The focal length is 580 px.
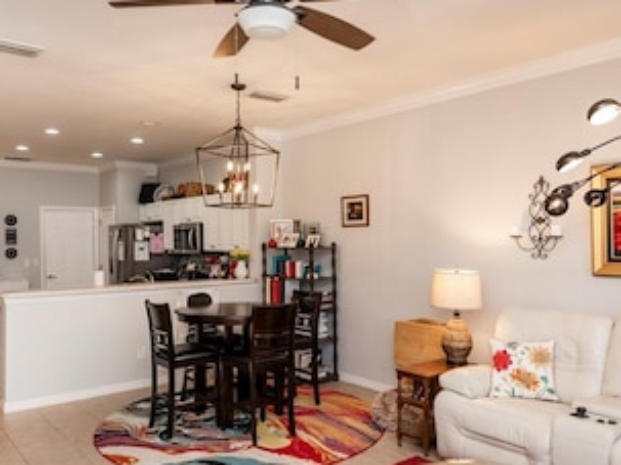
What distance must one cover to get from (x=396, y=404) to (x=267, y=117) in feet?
10.3

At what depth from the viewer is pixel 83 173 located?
30.6 ft

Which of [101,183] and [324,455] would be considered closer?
[324,455]

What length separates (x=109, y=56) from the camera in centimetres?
401

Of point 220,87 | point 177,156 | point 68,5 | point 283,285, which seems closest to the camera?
point 68,5

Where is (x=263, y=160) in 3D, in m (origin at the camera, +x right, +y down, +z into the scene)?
(-0.54, -0.80, 6.61)

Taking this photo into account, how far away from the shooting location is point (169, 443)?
13.5ft

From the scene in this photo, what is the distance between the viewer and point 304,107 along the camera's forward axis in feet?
18.3

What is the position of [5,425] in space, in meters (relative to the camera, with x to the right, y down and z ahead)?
(-2.49, 1.57, 4.56)

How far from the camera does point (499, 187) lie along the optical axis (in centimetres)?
455

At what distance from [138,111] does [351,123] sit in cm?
208

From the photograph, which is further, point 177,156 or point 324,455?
point 177,156

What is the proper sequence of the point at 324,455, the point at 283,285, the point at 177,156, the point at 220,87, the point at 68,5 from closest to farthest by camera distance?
the point at 68,5
the point at 324,455
the point at 220,87
the point at 283,285
the point at 177,156

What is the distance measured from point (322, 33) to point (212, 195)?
4.26 metres

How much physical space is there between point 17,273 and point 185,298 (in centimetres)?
409

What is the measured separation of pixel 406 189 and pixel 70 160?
5747 mm

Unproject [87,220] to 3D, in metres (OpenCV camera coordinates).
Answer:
(-3.63, -0.18, 9.32)

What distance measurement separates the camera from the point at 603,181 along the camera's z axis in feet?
12.9

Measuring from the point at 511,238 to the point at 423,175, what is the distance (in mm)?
1042

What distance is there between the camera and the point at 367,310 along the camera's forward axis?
572cm

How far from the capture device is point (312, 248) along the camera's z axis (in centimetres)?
602

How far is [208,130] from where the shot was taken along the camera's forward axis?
6.55 m

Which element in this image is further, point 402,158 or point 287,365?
point 402,158
